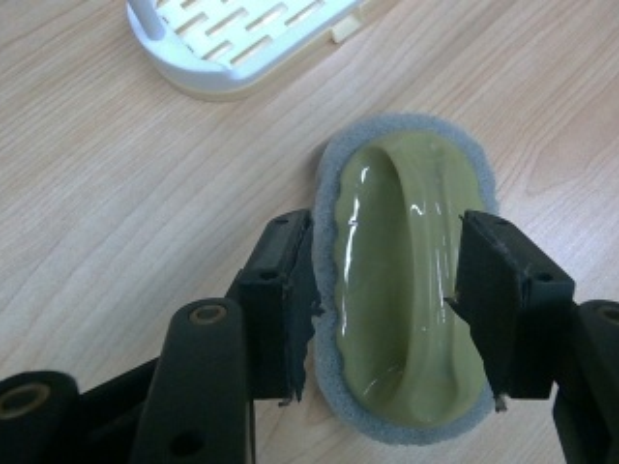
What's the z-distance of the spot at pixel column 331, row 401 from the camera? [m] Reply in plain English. In this image, the depth of the spot at pixel column 331, row 401 is roughly 0.166 meters.
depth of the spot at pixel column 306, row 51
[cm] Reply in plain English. The range from the camera to the spot at pixel column 306, row 51 is 20.4 centimeters.
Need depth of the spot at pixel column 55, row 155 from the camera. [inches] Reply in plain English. The distance from the camera to the spot at pixel column 55, row 155 is 7.9 inches.
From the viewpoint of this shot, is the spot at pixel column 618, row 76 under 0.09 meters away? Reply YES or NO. NO.
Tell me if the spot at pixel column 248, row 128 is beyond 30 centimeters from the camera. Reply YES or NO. NO.
